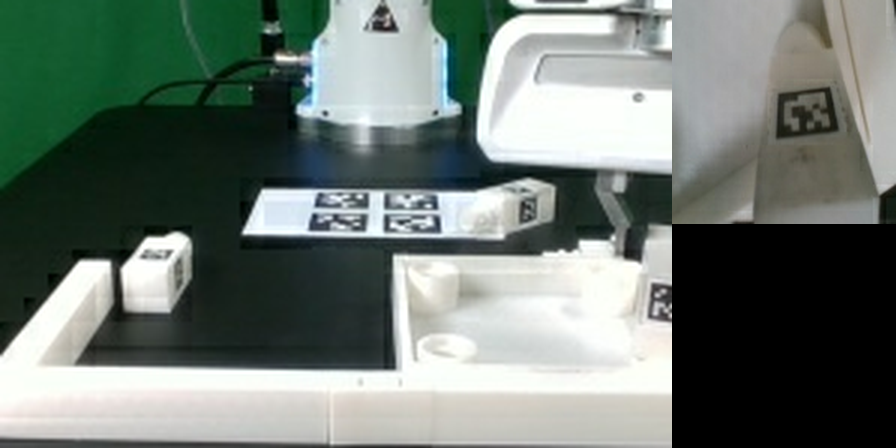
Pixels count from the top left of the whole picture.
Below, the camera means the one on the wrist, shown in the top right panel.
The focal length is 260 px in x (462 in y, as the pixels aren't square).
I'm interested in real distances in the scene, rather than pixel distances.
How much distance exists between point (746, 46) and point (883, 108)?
0.077 metres

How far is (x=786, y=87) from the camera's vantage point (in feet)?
0.331

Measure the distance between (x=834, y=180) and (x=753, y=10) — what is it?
0.091m

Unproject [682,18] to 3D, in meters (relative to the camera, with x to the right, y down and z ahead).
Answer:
(-0.056, -0.029, 0.146)

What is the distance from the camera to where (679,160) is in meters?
0.168

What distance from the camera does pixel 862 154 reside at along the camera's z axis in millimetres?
75

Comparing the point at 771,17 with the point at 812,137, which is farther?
the point at 771,17

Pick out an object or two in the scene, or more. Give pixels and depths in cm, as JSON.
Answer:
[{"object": "leg", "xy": [814, 168], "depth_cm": 7.3}, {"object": "panel", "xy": [871, 48], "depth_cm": 12.2}]

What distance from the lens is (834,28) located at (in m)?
0.120

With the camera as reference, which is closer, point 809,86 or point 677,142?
point 809,86

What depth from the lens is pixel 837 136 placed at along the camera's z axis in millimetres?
81

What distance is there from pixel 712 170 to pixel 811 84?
0.093m

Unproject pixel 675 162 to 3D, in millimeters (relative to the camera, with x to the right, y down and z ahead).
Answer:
(-68, 18, 169)

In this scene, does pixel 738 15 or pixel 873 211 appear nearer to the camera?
pixel 873 211

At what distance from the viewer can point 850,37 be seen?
0.121m

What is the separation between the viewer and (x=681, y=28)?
148 millimetres

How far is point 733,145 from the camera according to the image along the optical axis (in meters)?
0.166

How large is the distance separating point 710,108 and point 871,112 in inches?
3.69
